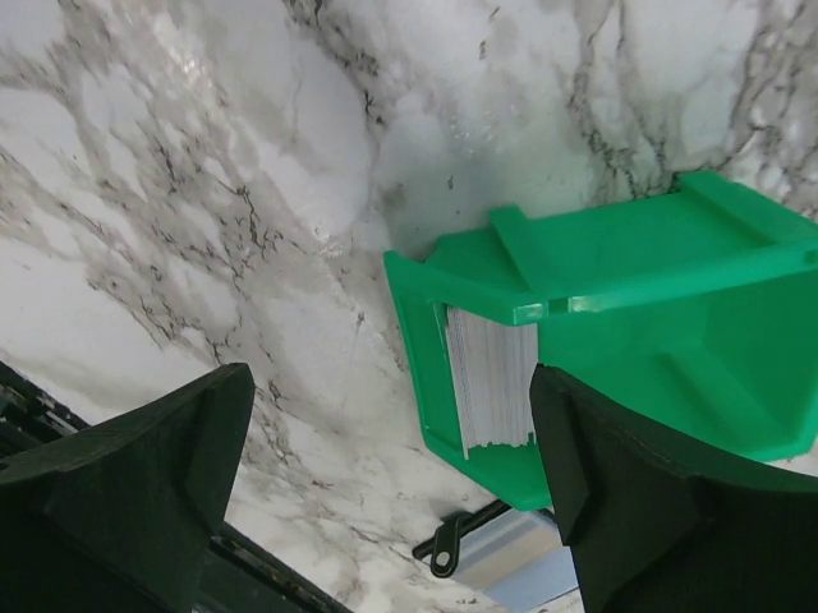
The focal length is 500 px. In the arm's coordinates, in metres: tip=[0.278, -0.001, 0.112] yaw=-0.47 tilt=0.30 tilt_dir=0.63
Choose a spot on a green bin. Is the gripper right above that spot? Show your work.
Green bin: pixel (699, 354)
Going straight down, the gripper lands at: (368, 230)
Offset right in the image ≈ 0.183 m
Offset up in the image ≈ -0.083 m
Image right, in the arm's axes = (cos(yaw), sin(yaw)) = (cos(-0.47), sin(-0.47)) = (0.892, -0.453)
Image up, in the arm's axes = (-sin(yaw), cos(yaw)) = (0.453, 0.892)
Move = offset right · image right + offset up · image up = 0.183 · (0.892, -0.453) + (-0.083) · (0.453, 0.892) = (0.126, -0.157) m
Target = tip + move = (0.278, -0.001) + (0.126, -0.157) = (0.404, -0.158) m
Length of the move = √(0.126² + (-0.157)²) = 0.201 m
Lined up (within 0.02 m)? 0.201 ≥ 0.02, so no
